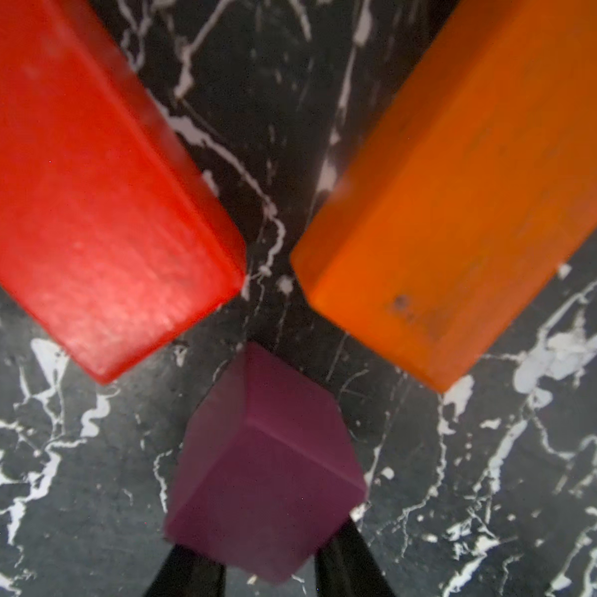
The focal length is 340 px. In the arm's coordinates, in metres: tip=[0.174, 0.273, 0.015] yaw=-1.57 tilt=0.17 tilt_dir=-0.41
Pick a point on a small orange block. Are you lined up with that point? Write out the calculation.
Small orange block: pixel (550, 94)
Spot straight below the gripper: (290, 479)
Gap right in the picture ≈ 0.029 m
Gap up in the picture ≈ 0.089 m
Picture right, in the arm's axes = (cos(yaw), sin(yaw)) = (cos(-1.57), sin(-1.57)) = (0.001, -1.000)
Picture up, in the arm's axes = (-sin(yaw), cos(yaw)) = (1.000, 0.001)
Move = gap right × picture right + gap up × picture up = 0.029 × (0.001, -1.000) + 0.089 × (1.000, 0.001) = (0.089, -0.029) m
Target = tip + move = (0.174, 0.273) + (0.089, -0.029) = (0.263, 0.244) m
Distance to move = √(0.089² + (-0.029)²) = 0.094 m
Lined up (within 0.02 m)? 0.094 ≥ 0.02, so no
